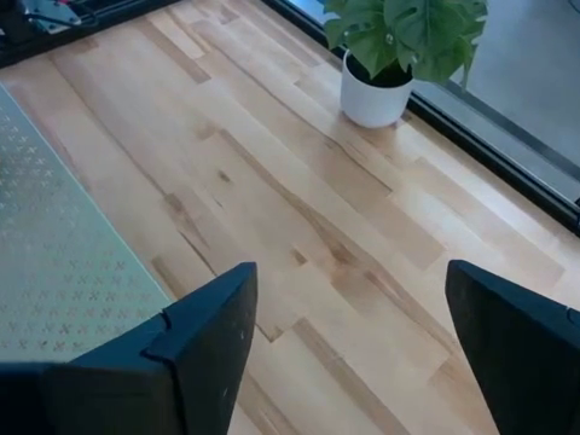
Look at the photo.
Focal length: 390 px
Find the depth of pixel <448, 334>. 15.5 in.
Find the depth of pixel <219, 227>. 18.3 in.
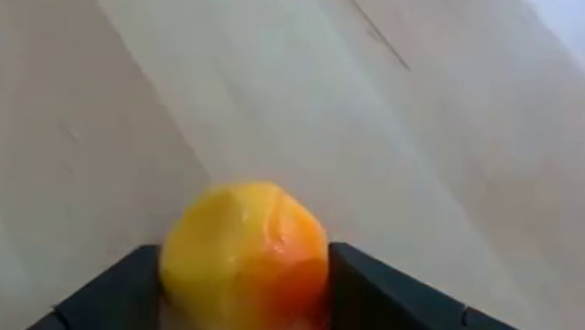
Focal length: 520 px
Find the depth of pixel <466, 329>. 2.9 in.
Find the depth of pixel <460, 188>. 4.9 in.
